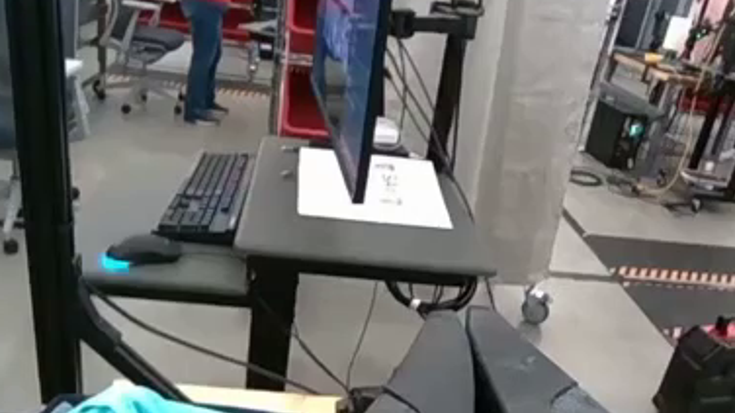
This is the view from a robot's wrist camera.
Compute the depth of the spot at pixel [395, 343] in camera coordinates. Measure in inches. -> Approximately 84.4 inches
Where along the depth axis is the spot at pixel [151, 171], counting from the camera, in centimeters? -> Approximately 143.0 centimeters
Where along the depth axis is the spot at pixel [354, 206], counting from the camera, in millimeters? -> Approximately 1217 millimeters
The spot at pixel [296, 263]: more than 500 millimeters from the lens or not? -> Yes
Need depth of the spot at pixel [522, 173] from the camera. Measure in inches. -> Approximately 98.8 inches
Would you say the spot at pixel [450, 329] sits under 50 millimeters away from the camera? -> No
